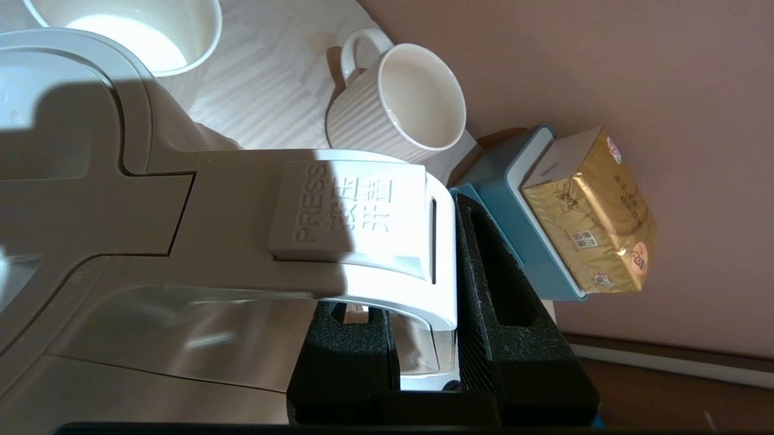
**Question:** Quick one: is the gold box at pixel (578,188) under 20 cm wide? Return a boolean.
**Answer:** True

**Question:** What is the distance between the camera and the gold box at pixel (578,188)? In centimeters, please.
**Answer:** Approximately 34.1 cm.

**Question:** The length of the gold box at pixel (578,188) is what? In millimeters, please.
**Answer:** Approximately 165 mm.

